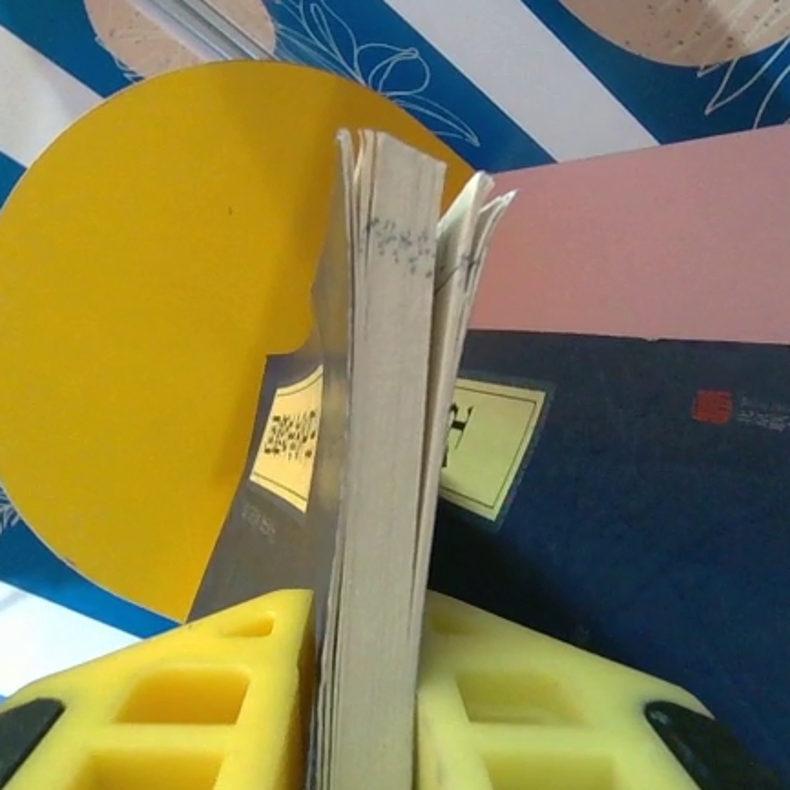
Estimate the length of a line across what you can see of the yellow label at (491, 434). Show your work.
True span ≈ 2.7 cm
Edges: (474, 510), (502, 386)
Span in pixels = √((502 - 474)² + (510 - 386)²) = 127 px
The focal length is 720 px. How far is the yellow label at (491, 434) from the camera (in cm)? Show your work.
Depth = focal length · true span / span in pixels = 720 · 2.7 / 127 = 15.3 cm
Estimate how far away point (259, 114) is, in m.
0.239
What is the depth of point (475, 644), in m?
0.073
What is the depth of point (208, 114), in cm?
23.4
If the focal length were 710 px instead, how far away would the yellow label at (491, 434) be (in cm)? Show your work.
Depth = focal length · true span / span in pixels = 710 · 2.7 / 127 = 15.1 cm
